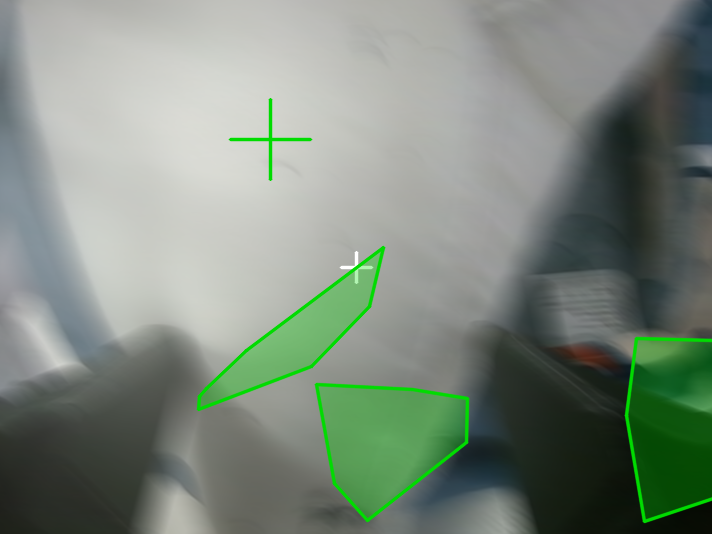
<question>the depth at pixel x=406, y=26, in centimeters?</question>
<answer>12.5 centimeters</answer>
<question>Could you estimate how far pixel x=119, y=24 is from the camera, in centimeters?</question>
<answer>12.3 centimeters</answer>
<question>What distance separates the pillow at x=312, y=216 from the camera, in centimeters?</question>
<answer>12.6 centimeters</answer>
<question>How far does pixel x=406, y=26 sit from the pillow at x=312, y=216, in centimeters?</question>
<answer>5.2 centimeters</answer>
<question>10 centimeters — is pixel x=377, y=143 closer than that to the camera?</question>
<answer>no</answer>
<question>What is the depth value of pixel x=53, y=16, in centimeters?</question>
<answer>12.5 centimeters</answer>
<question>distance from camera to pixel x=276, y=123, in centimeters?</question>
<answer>12.2 centimeters</answer>
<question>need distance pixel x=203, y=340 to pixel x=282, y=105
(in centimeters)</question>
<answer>6.3 centimeters</answer>
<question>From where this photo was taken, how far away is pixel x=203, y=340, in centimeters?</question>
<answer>13.2 centimeters</answer>
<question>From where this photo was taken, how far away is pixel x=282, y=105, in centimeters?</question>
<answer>12.2 centimeters</answer>
